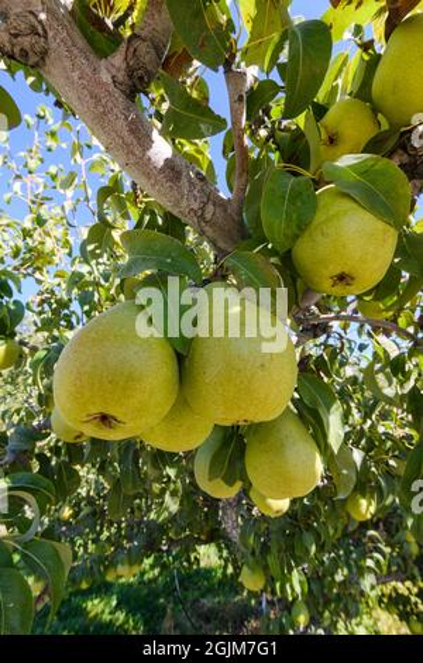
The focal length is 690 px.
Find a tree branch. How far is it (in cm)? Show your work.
Location: (238, 134)
Endpoints: (236, 69), (240, 217)
Span in pixels = sqrt((240 - 236)^2 + (217 - 69)^2) = 148 px
Physical span: about 11.7 cm
Distance = focal length * physical span / span in pixels = 690 * 11.7 / 148 = 54.5 cm
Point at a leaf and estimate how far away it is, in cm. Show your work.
Location: (306, 65)
Endpoints: (292, 117), (315, 21)
Span in pixels = sqrt((315 - 292)^2 + (117 - 21)^2) = 99 px
Physical span: about 7.3 cm
Distance = focal length * physical span / span in pixels = 690 * 7.3 / 99 = 50.9 cm
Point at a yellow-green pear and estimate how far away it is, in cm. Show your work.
Location: (238, 363)
Endpoints: (233, 288), (243, 422)
Span in pixels = sqrt((243 - 233)^2 + (422 - 288)^2) = 134 px
Physical span: about 8.6 cm
Distance = focal length * physical span / span in pixels = 690 * 8.6 / 134 = 44.3 cm
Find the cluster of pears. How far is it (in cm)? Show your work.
Location: (191, 397)
Endpoints: (64, 354), (315, 445)
Span in pixels = sqrt((315 - 64)^2 + (445 - 354)^2) = 267 px
Physical span: about 17.2 cm
Distance = focal length * physical span / span in pixels = 690 * 17.2 / 267 = 44.4 cm
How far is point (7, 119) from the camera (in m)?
0.61
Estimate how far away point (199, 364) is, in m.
0.44
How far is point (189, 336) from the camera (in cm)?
45.0
